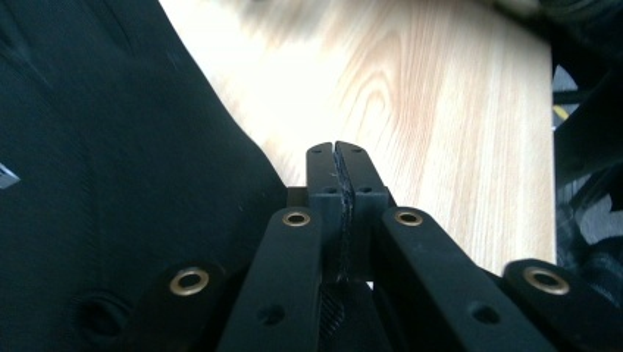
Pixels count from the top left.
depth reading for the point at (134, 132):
0.109 m.
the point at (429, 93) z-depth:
0.183 m.
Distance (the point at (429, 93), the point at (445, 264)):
0.145 m.
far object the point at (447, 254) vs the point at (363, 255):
The point at (363, 255).
